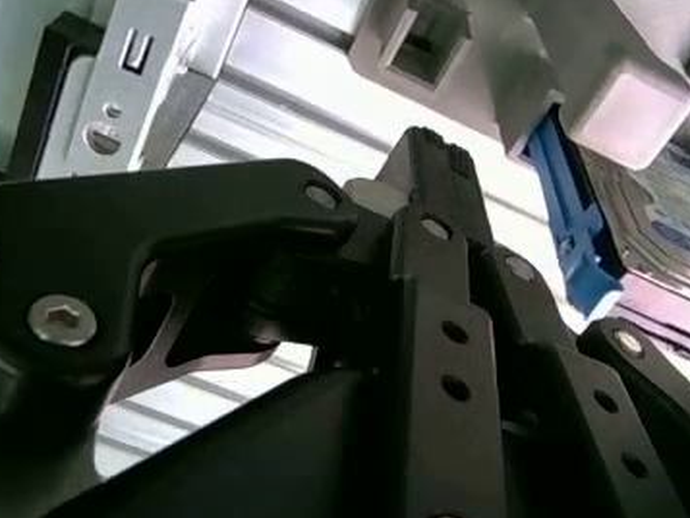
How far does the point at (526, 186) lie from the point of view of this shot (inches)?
15.4

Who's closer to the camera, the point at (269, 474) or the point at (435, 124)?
point at (269, 474)

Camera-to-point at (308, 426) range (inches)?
3.2

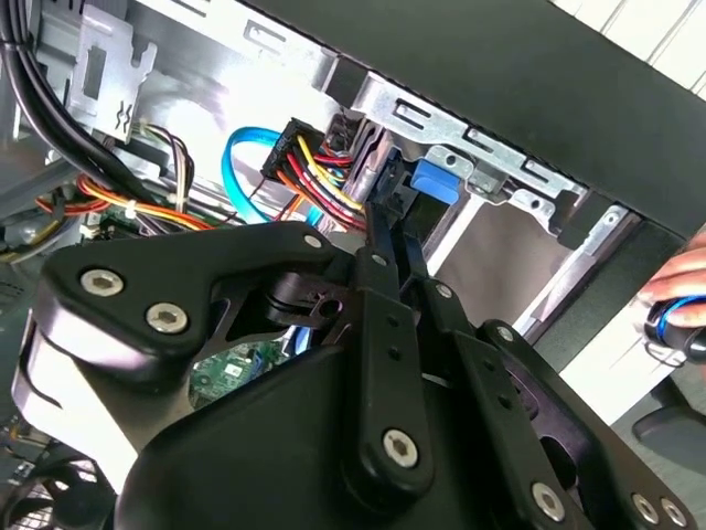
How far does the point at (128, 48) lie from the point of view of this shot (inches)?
8.7

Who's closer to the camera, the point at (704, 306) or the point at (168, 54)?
point at (168, 54)

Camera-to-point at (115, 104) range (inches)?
9.2

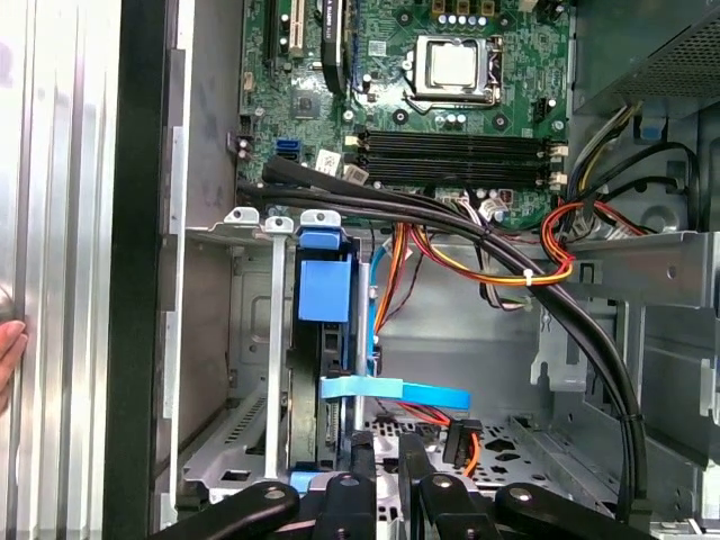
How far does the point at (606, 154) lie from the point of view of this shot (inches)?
13.4

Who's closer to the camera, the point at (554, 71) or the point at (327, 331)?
point at (327, 331)

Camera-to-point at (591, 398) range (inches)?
13.2

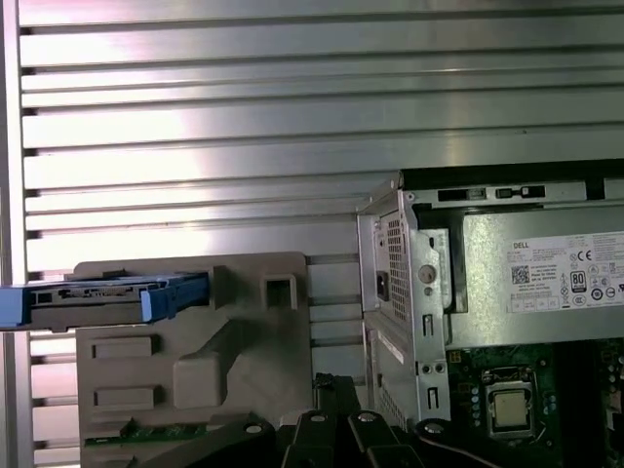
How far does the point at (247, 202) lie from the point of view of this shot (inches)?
14.7

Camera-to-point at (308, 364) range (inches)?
14.3

